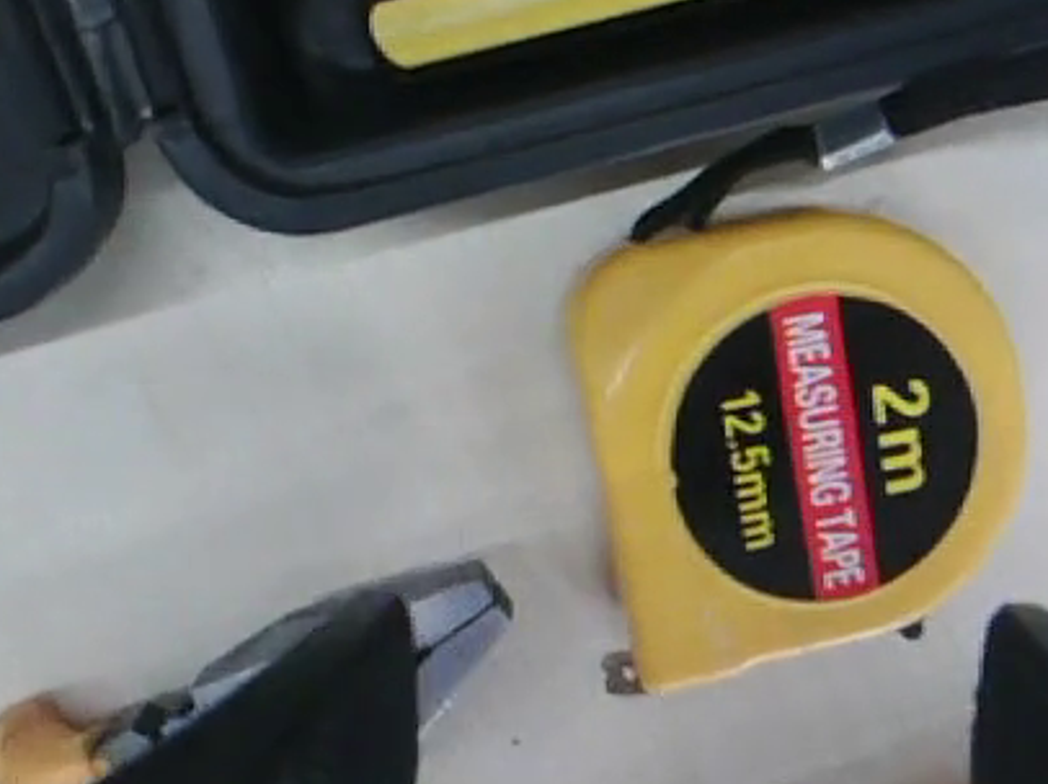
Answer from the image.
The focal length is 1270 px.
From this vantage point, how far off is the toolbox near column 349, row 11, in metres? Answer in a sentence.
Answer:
The toolbox near column 349, row 11 lies at roughly 0.145 metres from the camera.
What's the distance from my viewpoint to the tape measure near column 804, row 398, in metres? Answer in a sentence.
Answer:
The estimated depth of the tape measure near column 804, row 398 from the camera is 0.162 metres.
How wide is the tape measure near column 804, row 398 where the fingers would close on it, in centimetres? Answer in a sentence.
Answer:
Width-wise, the tape measure near column 804, row 398 comes in at 5.6 centimetres.
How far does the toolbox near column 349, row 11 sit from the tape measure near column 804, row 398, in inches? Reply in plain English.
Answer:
Straight-line distance, the tape measure near column 804, row 398 to the toolbox near column 349, row 11: 2.8 inches.
